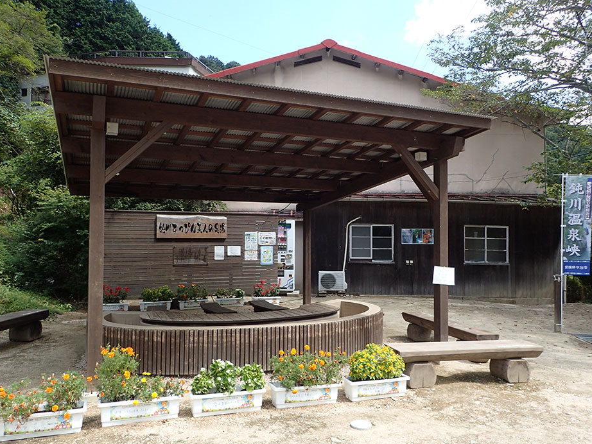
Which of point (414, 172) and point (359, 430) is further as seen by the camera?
point (414, 172)

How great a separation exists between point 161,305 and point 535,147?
12.8 meters

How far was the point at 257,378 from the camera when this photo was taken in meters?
4.19

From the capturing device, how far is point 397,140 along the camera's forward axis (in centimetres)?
580

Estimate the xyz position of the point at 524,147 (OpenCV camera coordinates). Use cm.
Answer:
(754, -245, 1493)

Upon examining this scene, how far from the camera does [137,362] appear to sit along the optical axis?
418 centimetres

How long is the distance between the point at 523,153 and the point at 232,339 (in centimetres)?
1328

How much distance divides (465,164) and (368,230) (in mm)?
4054

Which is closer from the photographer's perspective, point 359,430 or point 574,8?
point 359,430

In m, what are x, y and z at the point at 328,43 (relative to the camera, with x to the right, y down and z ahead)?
(0.99, -5.47, 13.83)

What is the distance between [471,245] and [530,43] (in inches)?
232

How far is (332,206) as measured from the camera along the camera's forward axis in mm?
13783

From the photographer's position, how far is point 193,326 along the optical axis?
5.24 m

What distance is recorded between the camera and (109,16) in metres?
34.2

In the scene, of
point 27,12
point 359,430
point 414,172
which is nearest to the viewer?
point 359,430

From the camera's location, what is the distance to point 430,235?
13.9 metres

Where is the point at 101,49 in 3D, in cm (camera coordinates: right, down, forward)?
(-1424, -1260, 3292)

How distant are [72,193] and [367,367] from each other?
20.9 ft

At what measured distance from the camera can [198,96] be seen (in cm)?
460

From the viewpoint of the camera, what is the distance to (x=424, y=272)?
13.9 metres

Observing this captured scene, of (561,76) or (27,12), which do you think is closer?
(561,76)

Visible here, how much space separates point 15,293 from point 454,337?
345 inches

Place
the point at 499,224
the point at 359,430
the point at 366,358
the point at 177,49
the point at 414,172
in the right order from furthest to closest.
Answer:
the point at 177,49
the point at 499,224
the point at 414,172
the point at 366,358
the point at 359,430
